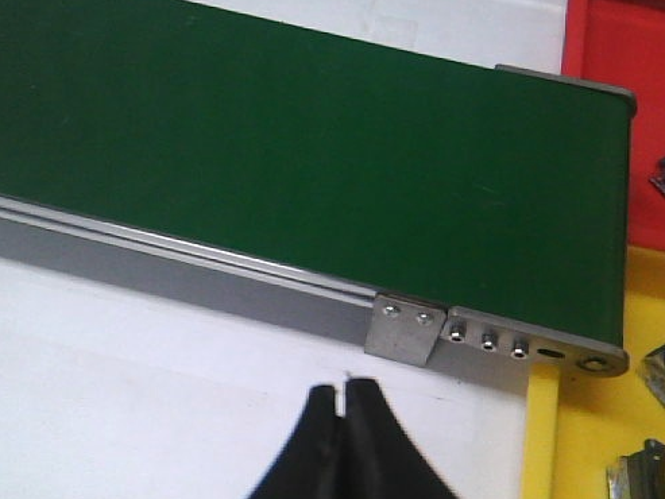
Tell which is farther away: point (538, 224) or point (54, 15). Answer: point (54, 15)
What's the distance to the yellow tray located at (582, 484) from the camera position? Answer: 32.4 centimetres
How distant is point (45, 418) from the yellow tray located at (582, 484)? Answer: 26.5 centimetres
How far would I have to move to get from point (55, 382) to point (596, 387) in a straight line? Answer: 27.9 centimetres
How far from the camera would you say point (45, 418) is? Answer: 33.1 centimetres
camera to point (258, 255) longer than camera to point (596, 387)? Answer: no
